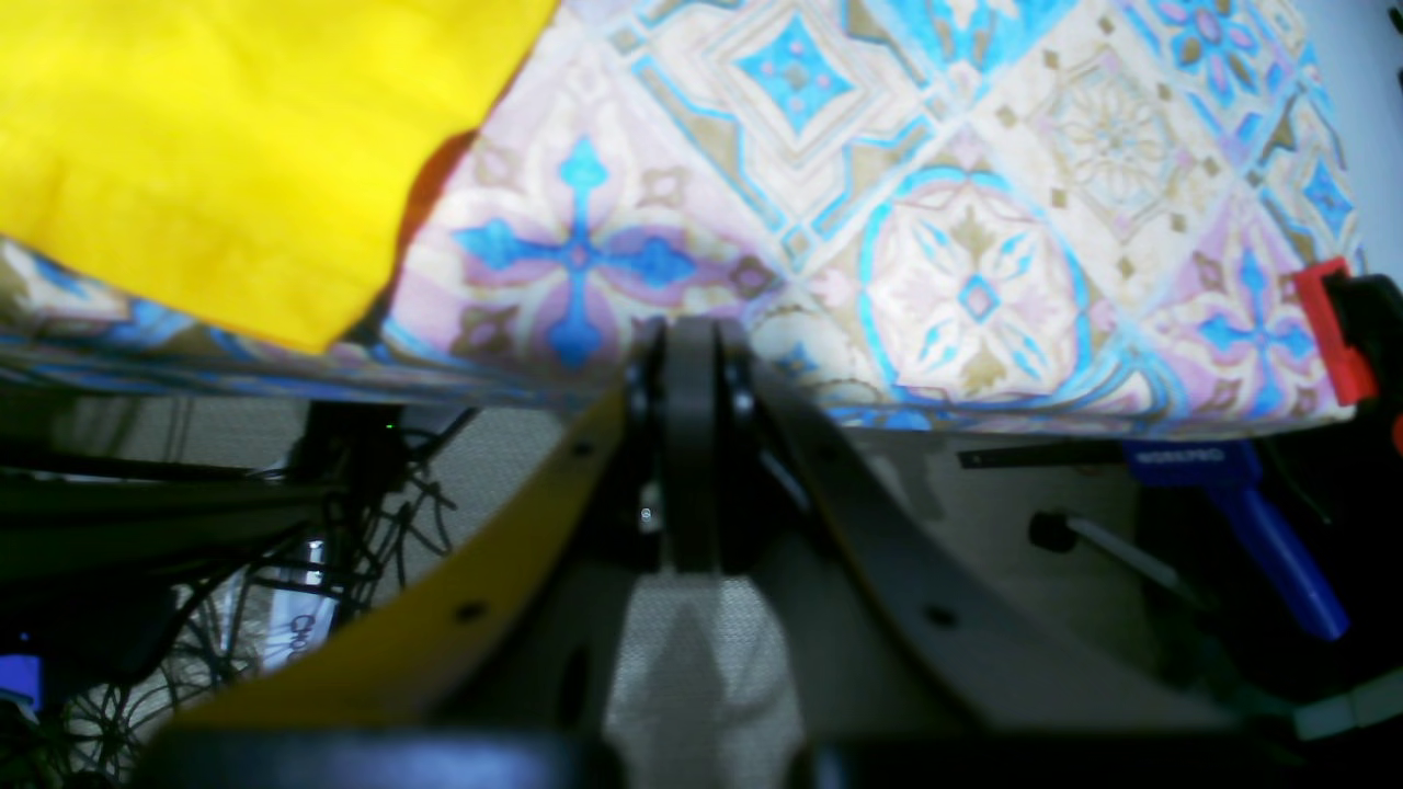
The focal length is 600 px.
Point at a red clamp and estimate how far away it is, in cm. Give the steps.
Location: (1331, 329)
Opposite edges: (1316, 264), (1362, 400)
Apparent size = √((1362 − 1316)² + (400 − 264)²) = 144 px
True size ≈ 5.8 cm
Distance from the camera = focal length × true size / apparent size = 600 × 5.8 / 144 = 24.2 cm
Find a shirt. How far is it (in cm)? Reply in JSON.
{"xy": [220, 143], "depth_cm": 13.4}
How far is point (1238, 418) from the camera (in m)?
0.228
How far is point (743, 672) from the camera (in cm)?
89.6
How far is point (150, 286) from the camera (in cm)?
12.7
